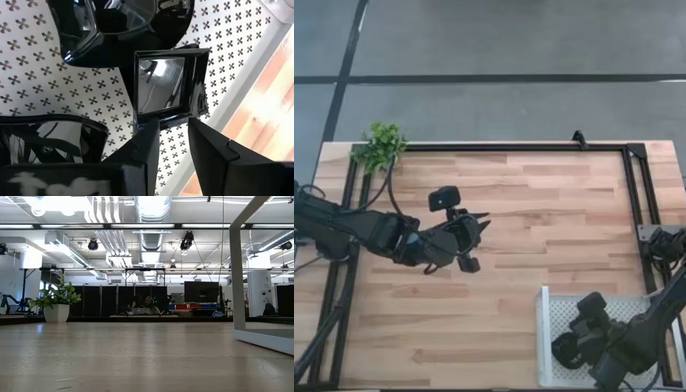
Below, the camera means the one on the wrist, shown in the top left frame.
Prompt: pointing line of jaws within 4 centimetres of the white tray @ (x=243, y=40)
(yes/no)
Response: No

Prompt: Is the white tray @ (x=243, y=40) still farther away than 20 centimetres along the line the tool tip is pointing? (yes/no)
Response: No

